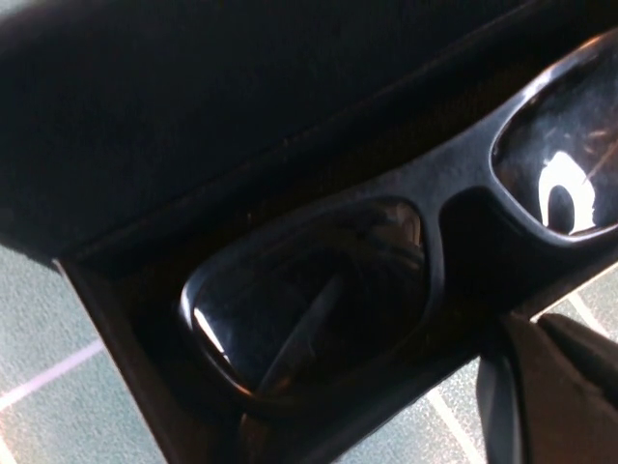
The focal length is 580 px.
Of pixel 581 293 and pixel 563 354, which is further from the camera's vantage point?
pixel 581 293

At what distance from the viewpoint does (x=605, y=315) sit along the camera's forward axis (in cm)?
16.1

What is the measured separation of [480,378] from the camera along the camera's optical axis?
116 mm

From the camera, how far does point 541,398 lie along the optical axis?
8.2 centimetres

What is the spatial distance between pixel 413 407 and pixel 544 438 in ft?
0.272

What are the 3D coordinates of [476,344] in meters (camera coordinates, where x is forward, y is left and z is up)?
(0.120, -0.035, -0.020)

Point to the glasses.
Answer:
(386, 281)

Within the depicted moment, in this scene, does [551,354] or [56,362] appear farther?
[56,362]

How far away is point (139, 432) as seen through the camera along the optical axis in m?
0.148

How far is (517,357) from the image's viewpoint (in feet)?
0.308

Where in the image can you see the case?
(145, 318)

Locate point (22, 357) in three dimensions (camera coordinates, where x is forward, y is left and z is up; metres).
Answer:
(0.151, 0.072, -0.029)

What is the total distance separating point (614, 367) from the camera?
9.0 centimetres

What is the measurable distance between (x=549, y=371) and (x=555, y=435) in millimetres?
18

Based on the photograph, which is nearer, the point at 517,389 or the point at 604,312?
the point at 517,389

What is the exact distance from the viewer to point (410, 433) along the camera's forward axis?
0.151 metres

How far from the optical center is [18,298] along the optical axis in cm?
15.4

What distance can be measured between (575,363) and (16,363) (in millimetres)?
130

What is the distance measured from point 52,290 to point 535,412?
12.4cm
